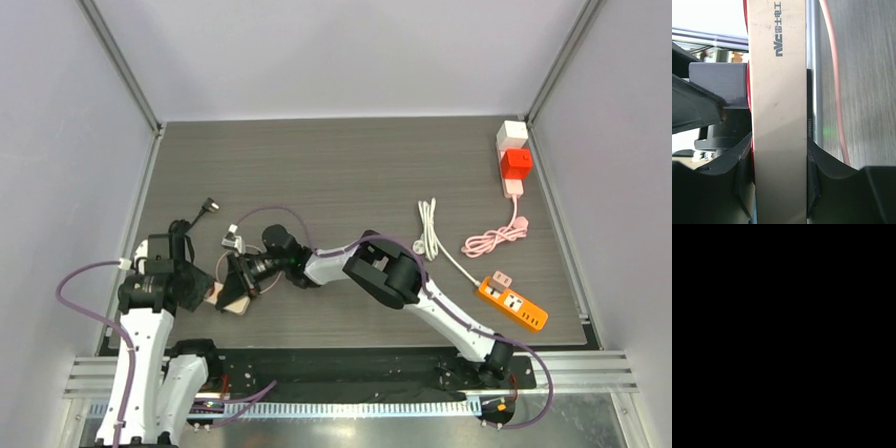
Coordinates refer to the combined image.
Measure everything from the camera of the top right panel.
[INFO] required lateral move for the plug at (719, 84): Left.
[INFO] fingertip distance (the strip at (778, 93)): 61 millimeters.
